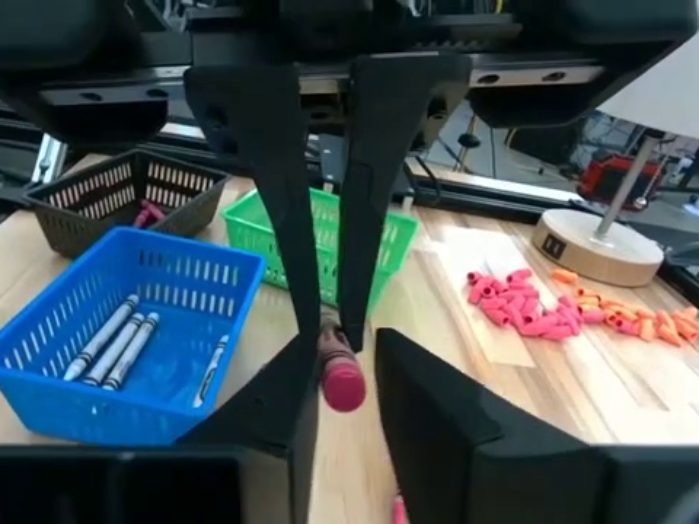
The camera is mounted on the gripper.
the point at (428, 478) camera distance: 7.9 cm.
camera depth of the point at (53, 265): 36.3 cm.
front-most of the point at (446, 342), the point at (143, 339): The point at (143, 339).
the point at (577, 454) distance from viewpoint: 4.4 cm.
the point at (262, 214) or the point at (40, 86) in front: The point at (40, 86).
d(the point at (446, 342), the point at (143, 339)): 23.4 cm.
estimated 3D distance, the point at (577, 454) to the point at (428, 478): 4.0 cm.
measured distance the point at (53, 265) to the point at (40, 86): 28.5 cm.
